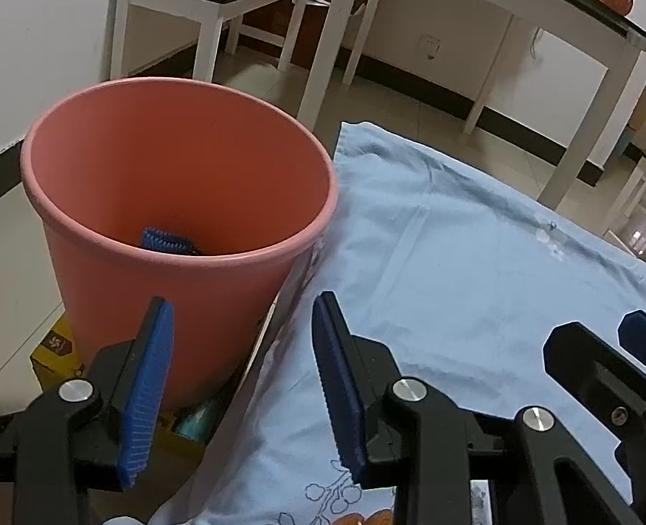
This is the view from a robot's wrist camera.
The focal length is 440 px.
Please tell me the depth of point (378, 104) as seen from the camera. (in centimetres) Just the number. 178.2
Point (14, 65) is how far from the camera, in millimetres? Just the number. 666
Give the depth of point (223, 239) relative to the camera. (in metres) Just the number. 0.413
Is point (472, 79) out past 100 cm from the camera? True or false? True
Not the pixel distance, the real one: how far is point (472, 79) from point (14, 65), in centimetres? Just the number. 183.7
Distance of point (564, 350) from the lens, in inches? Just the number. 5.0
